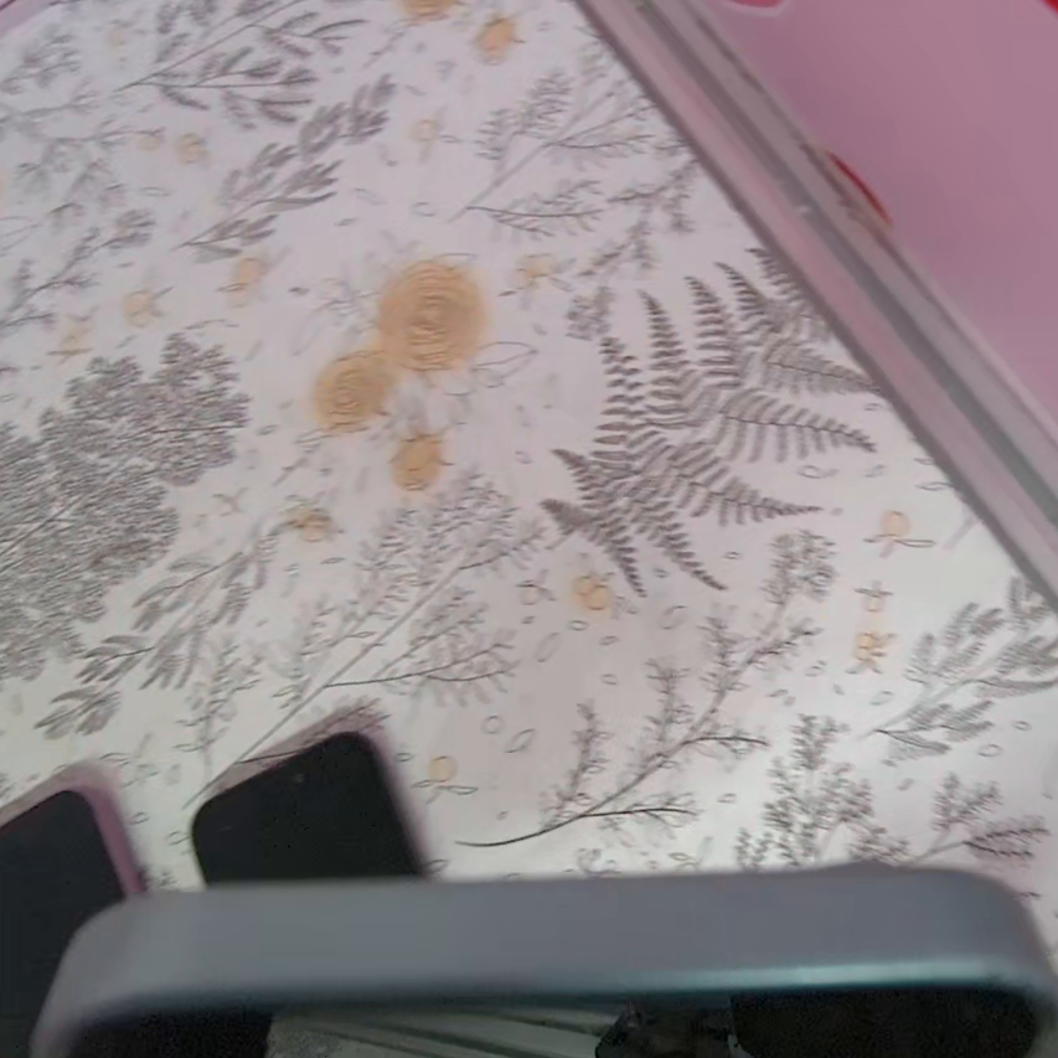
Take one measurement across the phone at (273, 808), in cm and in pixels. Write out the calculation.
Real size ≈ 7.0 cm
Edges: (199, 811), (396, 805)
Size in the image = √((396 - 199)² + (811 - 805)²) = 197 px
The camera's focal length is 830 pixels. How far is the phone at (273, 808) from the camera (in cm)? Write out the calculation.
Distance = focal length × real size / size in the image = 830 × 7.0 / 197 = 29.5 cm
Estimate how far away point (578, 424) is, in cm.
31.3
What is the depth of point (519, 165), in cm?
33.6
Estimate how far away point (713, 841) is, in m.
0.28
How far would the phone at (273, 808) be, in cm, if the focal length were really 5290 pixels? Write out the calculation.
Distance = focal length × real size / size in the image = 5290 × 7.0 / 197 = 188.0 cm
